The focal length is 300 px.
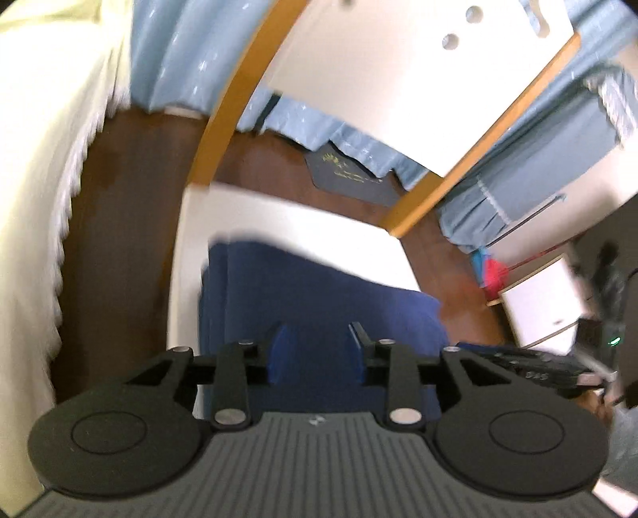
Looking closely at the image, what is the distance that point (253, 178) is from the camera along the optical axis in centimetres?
96.5

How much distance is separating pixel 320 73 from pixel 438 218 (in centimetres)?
168.1

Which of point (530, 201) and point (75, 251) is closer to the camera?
point (75, 251)

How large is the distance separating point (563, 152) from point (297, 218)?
4.988 feet

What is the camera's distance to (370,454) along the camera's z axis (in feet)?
0.162

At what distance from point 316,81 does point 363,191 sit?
1085 millimetres

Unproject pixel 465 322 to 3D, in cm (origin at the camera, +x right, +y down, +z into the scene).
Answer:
(72.6, 28.9, 136.4)

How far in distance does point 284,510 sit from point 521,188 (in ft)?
5.731

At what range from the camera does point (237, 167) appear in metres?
0.950

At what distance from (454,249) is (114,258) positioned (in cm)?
172.7

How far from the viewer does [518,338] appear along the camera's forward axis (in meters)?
1.460

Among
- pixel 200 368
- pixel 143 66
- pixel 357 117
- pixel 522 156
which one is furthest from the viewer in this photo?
pixel 522 156

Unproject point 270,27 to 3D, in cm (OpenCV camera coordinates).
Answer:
(-4.8, -22.1, 20.7)

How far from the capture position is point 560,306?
1.260 meters

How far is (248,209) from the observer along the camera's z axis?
35.5 centimetres

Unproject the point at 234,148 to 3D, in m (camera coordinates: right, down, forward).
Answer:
(-0.319, -0.422, 0.985)

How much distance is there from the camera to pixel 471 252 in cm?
178.1

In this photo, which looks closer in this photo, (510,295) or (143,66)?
(143,66)

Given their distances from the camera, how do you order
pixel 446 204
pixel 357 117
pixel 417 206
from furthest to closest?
1. pixel 446 204
2. pixel 417 206
3. pixel 357 117

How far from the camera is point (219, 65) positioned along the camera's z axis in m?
0.745

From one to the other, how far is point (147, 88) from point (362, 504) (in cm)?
106.9

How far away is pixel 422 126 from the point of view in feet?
1.090

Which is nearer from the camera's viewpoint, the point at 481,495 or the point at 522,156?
the point at 481,495
